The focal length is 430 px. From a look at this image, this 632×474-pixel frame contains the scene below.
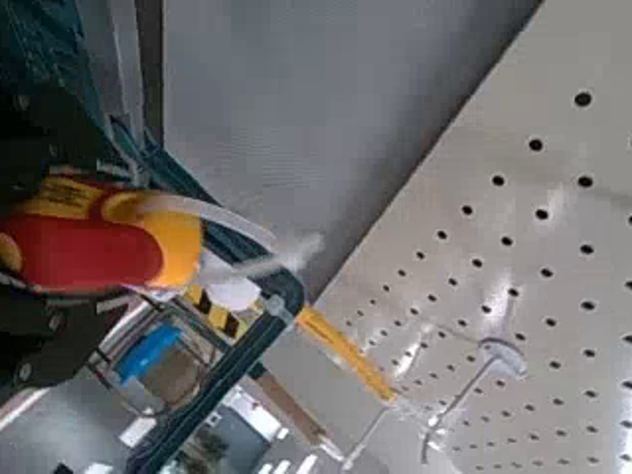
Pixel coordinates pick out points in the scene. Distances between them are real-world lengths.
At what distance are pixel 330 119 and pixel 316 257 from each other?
0.168 metres

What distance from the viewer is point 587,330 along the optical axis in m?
0.261

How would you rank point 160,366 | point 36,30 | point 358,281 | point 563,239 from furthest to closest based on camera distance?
1. point 160,366
2. point 358,281
3. point 563,239
4. point 36,30

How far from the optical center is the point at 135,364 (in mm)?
1999

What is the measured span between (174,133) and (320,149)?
20.9 centimetres

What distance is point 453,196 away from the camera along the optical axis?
0.856ft

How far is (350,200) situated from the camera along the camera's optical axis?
36.7cm

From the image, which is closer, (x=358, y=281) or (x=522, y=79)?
(x=522, y=79)

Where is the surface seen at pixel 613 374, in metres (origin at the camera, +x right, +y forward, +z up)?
(0.184, 0.268, -0.086)

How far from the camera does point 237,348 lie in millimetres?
187

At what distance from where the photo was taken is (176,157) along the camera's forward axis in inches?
19.83

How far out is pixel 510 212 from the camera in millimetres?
244

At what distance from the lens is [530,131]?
8.30 inches

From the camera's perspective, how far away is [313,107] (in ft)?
1.079

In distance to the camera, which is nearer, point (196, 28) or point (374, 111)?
point (374, 111)

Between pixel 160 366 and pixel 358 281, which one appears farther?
pixel 160 366

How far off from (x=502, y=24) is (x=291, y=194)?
0.774 ft

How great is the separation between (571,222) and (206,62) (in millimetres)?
309

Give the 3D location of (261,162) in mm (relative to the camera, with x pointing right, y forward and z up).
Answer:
(-52, 410, 71)

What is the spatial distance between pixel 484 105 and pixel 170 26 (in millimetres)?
291

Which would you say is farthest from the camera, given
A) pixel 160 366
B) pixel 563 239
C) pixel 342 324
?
pixel 160 366

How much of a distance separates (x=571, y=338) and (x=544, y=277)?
0.049m

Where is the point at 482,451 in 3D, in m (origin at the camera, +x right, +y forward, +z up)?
(0.164, 0.422, -0.212)
